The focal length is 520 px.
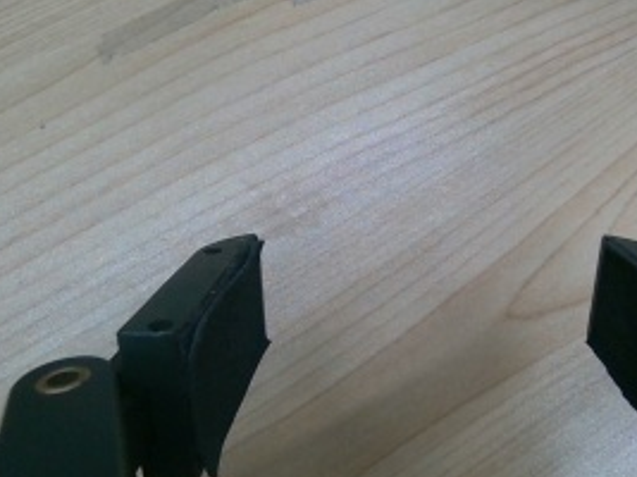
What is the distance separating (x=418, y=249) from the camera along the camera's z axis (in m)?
0.128

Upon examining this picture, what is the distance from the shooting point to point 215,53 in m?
0.151

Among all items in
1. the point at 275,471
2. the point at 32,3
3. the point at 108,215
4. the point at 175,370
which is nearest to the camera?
the point at 175,370

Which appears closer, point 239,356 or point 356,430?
point 239,356

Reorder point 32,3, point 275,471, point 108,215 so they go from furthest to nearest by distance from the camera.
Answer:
point 32,3 > point 108,215 > point 275,471

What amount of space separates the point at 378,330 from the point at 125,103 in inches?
3.61

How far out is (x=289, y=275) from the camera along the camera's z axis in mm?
129

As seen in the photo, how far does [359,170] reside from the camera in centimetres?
13.6

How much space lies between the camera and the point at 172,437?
0.072m

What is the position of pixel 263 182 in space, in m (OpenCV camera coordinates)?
(-0.014, -0.015, 0.137)

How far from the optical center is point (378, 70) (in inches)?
5.75

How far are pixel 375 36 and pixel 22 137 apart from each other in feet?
0.326

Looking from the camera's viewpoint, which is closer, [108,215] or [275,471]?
[275,471]

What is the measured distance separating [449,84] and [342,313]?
0.233 ft

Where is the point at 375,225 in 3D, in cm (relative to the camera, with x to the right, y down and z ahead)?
(1.5, -0.3, 13.1)

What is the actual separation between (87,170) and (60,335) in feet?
0.139

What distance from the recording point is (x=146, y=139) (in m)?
0.144

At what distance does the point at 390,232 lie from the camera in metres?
0.130

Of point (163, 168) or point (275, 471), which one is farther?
point (163, 168)

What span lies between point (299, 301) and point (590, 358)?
0.233 feet

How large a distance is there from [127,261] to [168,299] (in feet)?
0.201

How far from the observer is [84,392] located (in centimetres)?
6.7

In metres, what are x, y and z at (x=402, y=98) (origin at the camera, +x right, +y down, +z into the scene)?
(0.023, -0.039, 0.142)
